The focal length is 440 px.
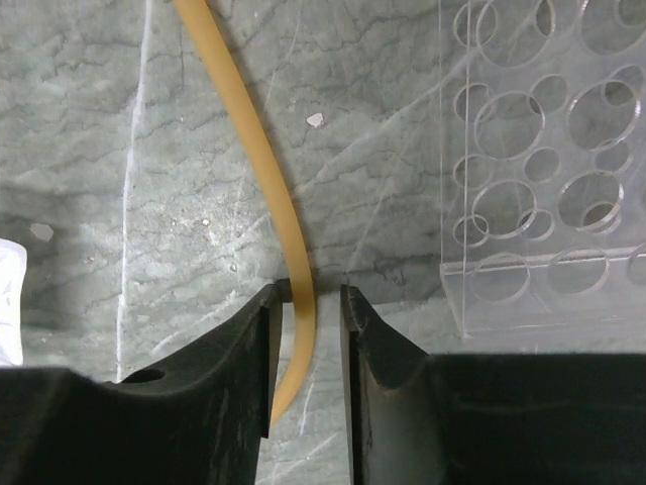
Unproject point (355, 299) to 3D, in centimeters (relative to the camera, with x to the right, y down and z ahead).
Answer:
(0.9, 1.6, 12.6)

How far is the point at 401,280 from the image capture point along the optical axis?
0.486 feet

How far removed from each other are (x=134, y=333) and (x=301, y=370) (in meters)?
0.064

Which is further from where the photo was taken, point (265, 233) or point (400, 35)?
point (265, 233)

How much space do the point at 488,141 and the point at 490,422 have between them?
4.16 inches

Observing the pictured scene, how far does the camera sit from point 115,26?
114mm

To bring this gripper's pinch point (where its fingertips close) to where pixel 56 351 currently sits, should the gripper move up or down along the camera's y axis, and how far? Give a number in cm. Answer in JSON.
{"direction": "down", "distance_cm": 2.4}

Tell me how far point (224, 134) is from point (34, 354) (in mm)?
121

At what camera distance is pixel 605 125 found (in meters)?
0.119

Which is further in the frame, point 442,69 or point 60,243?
point 60,243

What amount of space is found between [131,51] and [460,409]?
120 mm

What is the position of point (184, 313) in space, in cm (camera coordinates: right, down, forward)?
(-5.0, 2.6, 15.8)

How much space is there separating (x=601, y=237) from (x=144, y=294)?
0.502 feet

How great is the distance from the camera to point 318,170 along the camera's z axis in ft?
0.428

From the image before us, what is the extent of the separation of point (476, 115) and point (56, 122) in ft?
0.395

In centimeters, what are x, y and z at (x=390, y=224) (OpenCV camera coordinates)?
(2.1, -0.6, 13.8)

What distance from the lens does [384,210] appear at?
13.6 cm

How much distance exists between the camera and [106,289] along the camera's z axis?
155mm

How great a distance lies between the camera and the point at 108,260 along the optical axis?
0.487ft

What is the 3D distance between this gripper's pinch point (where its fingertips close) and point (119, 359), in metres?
0.082

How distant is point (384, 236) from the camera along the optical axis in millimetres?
140

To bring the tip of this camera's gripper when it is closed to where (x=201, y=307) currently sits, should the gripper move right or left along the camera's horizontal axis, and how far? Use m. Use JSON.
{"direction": "left", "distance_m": 0.039}

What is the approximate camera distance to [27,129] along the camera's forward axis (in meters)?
0.128

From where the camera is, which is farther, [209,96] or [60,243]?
[60,243]

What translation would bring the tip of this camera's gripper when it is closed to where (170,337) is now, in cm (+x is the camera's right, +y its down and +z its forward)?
(-5.3, 1.8, 1.5)
